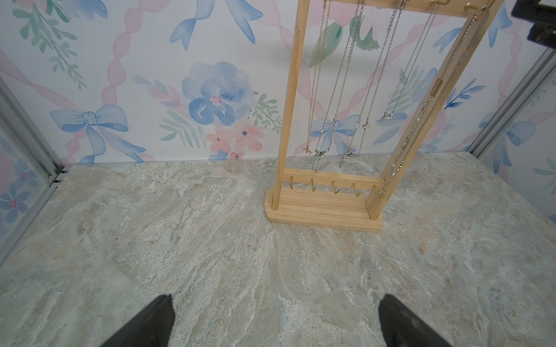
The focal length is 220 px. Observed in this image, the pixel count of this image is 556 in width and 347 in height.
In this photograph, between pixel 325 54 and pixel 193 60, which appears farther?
pixel 325 54

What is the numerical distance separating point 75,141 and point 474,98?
100.7 cm

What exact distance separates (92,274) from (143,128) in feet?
0.973

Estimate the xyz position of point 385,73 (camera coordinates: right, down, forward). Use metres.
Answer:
(0.255, -0.221, 0.521)

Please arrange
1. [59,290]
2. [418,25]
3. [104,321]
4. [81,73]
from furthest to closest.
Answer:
[418,25] → [81,73] → [59,290] → [104,321]

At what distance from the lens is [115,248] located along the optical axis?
373 mm

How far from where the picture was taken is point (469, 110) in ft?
2.034

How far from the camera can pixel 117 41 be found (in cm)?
39.5

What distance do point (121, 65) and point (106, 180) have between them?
231mm

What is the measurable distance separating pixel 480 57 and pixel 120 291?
0.866 meters

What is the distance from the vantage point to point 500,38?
0.507m

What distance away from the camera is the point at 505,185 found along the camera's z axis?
58.8 cm

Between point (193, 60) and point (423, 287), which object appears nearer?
point (423, 287)

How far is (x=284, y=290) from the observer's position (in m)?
0.347

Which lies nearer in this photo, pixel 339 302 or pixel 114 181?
pixel 339 302

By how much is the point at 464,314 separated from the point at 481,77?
1.768 feet

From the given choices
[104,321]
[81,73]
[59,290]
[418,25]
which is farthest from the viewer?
[418,25]

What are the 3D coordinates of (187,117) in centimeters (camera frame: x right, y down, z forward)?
(-20.7, -12.0, 50.3)

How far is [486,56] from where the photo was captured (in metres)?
0.531

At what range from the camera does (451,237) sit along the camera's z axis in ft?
1.479

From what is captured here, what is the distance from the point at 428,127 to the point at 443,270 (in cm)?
25.3

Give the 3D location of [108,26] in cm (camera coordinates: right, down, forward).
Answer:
(-29.3, -23.7, 38.0)

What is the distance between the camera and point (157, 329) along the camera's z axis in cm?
8.1
